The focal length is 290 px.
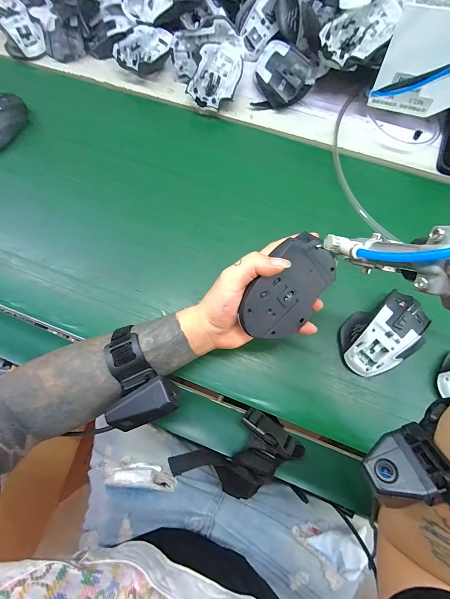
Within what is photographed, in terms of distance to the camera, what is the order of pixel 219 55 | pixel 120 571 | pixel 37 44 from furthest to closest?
pixel 37 44 > pixel 219 55 > pixel 120 571

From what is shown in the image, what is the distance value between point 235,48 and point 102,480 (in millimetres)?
733

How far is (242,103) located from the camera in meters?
0.468

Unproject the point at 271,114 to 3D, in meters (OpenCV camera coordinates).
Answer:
(0.075, -0.299, 0.470)

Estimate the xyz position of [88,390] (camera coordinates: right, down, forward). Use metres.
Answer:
(-0.135, 0.090, 0.289)

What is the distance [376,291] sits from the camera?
390 millimetres

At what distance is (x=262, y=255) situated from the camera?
0.262 m

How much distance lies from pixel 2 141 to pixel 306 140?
485mm

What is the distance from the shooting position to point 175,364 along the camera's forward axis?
1.024ft

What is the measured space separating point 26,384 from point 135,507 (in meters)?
0.272

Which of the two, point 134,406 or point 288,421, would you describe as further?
point 288,421

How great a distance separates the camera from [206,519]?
423 millimetres

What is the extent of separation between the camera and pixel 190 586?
26.0 cm

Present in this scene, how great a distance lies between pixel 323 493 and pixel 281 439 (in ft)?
0.293

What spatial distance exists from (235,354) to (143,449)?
257mm

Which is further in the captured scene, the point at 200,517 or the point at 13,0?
the point at 13,0

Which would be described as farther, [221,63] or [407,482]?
[221,63]

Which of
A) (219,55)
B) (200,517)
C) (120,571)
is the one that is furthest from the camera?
(219,55)

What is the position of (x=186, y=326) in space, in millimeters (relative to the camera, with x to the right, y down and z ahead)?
(-39, 27, 296)

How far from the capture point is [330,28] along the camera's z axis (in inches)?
15.01

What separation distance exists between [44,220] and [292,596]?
2.111 ft

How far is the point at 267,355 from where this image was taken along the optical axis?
14.79 inches

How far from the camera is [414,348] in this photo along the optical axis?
1.131 ft
